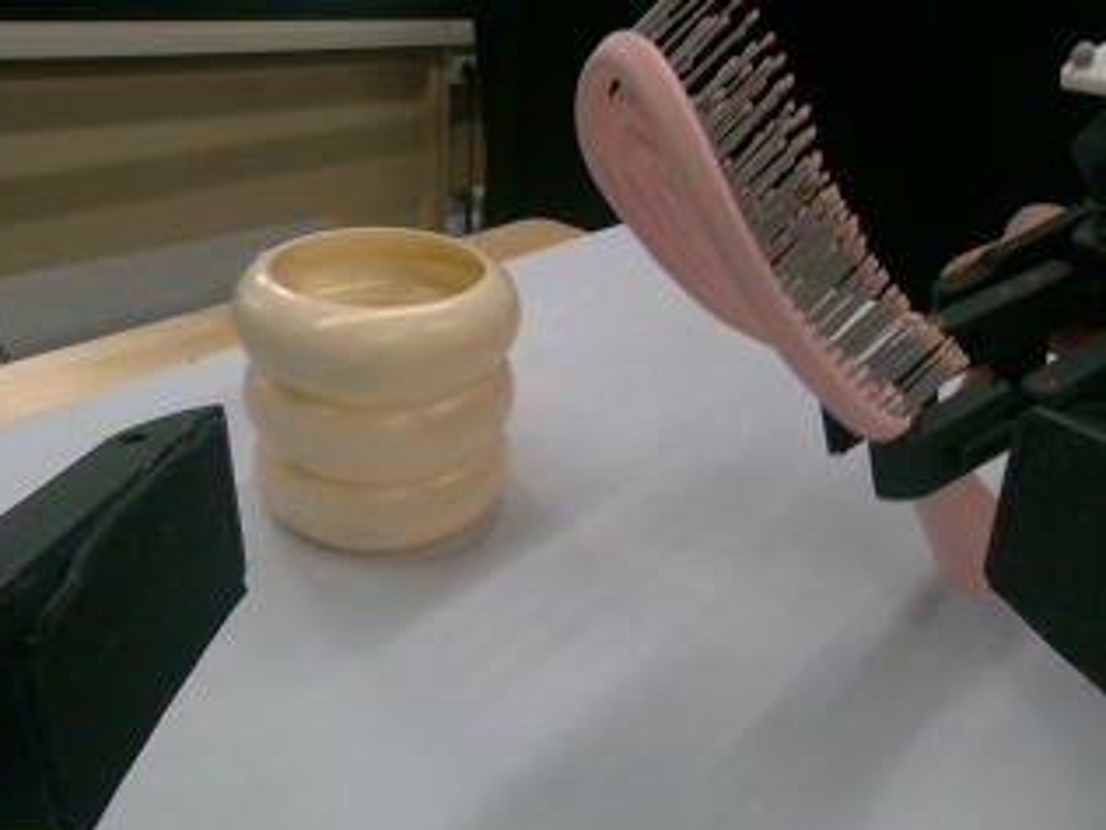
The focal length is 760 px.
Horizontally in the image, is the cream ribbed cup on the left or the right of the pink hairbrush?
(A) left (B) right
(A) left

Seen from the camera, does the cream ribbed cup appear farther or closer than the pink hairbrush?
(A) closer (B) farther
(B) farther

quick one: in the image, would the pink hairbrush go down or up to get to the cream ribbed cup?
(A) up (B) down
(B) down

